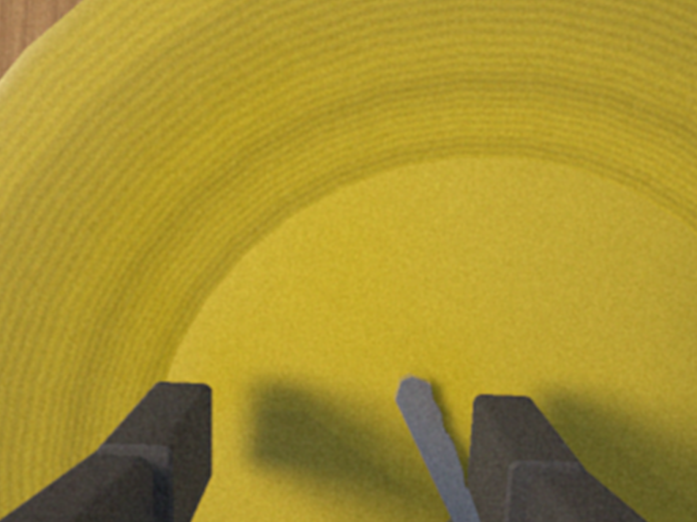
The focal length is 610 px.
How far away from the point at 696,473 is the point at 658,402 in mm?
18

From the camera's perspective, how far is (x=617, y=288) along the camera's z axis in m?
0.124

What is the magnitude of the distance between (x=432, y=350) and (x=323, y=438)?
1.14 inches

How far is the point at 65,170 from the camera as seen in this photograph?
0.357 ft

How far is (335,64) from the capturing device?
0.112 meters

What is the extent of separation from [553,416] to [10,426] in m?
0.108

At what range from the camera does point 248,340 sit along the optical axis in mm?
123

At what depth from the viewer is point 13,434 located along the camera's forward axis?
0.378 feet

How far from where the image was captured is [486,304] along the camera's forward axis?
12.4 centimetres

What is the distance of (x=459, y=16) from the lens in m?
0.111

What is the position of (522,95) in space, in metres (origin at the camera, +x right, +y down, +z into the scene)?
(0.033, -0.032, 0.116)

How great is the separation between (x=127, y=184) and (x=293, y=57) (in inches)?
1.51

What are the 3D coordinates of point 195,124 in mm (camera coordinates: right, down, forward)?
(-28, -25, 111)

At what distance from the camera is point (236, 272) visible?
0.398ft
